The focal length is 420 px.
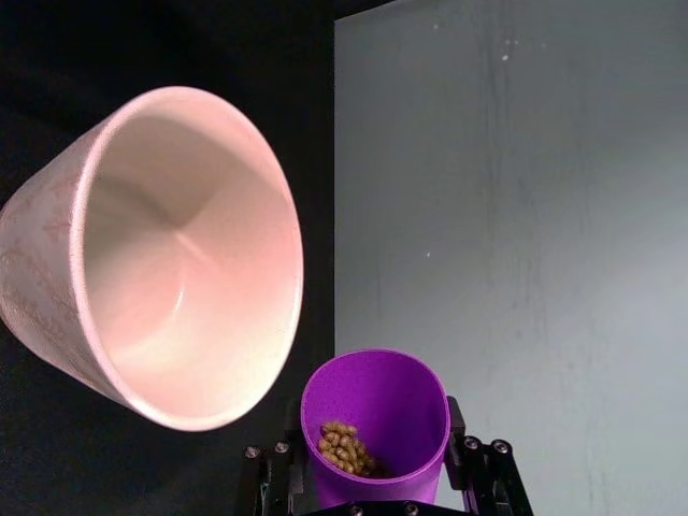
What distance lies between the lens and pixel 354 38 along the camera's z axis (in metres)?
0.804

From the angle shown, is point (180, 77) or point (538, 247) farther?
point (538, 247)

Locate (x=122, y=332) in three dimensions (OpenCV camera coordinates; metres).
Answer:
(-0.110, 0.037, 0.210)

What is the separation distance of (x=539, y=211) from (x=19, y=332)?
0.658 m

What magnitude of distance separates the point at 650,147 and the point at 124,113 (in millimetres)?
704

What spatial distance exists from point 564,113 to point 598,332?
33.5cm

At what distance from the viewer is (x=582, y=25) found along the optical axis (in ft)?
2.139

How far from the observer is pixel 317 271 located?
0.411 meters

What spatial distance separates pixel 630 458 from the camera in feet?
1.895

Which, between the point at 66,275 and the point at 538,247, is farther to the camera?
the point at 538,247

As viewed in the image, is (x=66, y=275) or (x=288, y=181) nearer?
(x=66, y=275)

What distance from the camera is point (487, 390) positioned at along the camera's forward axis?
656 mm

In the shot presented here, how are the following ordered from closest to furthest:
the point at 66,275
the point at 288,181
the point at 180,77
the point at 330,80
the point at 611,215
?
the point at 66,275, the point at 180,77, the point at 288,181, the point at 330,80, the point at 611,215

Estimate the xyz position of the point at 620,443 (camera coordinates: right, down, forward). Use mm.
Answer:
(386, 258, 584)

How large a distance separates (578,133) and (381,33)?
0.394m

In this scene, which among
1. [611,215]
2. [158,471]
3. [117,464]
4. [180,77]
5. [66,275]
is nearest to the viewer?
[66,275]

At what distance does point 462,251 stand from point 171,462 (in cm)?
54.9

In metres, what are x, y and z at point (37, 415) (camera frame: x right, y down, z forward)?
(-0.133, 0.068, 0.182)

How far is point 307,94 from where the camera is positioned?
411 millimetres

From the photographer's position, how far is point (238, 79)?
31.9 cm

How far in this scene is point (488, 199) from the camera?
68.1 cm

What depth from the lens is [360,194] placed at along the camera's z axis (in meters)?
0.767

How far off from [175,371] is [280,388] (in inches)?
6.39
